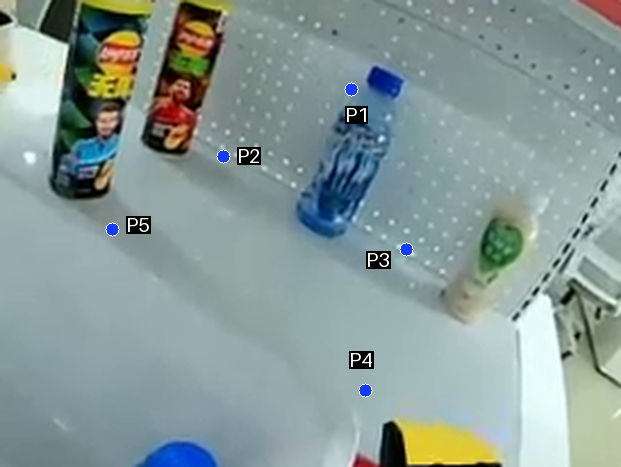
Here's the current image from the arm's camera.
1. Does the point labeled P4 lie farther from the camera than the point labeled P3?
no
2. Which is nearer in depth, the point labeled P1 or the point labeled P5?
point labeled P5
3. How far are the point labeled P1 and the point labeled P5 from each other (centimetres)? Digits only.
35.4
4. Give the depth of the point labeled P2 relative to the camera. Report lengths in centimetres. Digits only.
66.4
